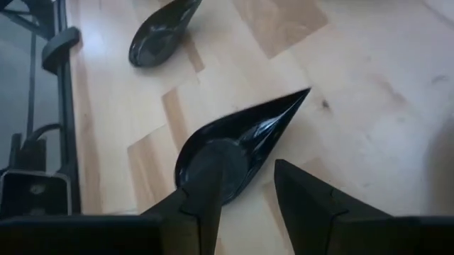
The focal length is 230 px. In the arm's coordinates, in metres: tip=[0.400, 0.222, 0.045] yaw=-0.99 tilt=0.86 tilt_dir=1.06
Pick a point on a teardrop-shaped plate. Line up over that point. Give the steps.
Teardrop-shaped plate: at (234, 142)
Where the gripper would land: (271, 178)
Error right in the image: about -0.015 m
Error up in the image: about 0.019 m
Image right, in the arm's axes = (cos(yaw), sin(yaw)) = (cos(-0.99), sin(-0.99)) = (0.549, -0.836)
Image up, in the arm's axes = (-sin(yaw), cos(yaw)) = (0.836, 0.549)
Move = error right * image right + error up * image up = -0.015 * (0.549, -0.836) + 0.019 * (0.836, 0.549) = (0.008, 0.023) m
New position = tip + move = (0.400, 0.222) + (0.008, 0.023) = (0.408, 0.245) m
Length of the move = sqrt(0.008^2 + 0.023^2) = 0.024 m
Lined up to begin with (within 0.02 m)? 0.024 >= 0.02, so no
